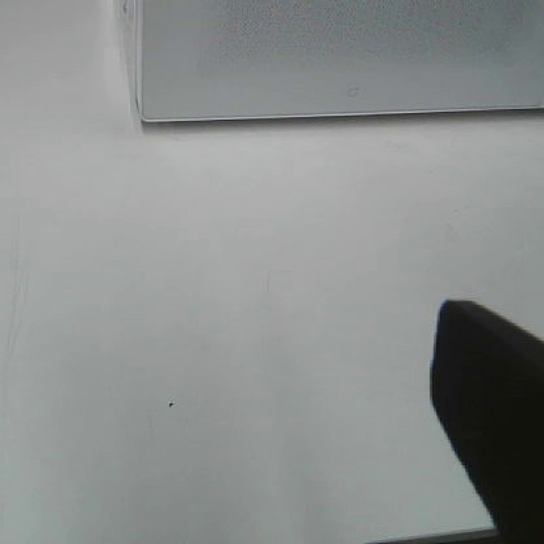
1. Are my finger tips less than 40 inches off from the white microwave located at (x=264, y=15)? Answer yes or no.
Yes
